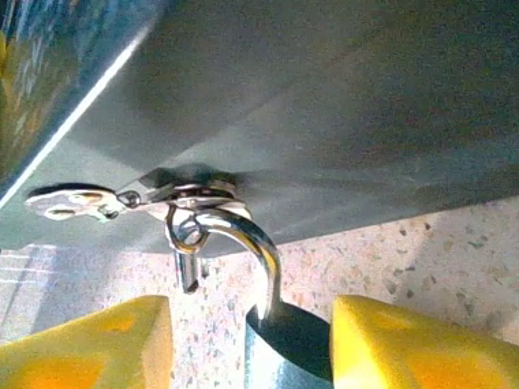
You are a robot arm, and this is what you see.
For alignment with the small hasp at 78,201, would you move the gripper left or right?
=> Confirmed: left.
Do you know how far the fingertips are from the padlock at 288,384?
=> approx 15 mm
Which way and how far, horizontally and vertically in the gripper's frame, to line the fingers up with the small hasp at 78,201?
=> It's 29 mm left and 21 mm up.
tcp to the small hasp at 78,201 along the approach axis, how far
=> Approximately 6 mm.
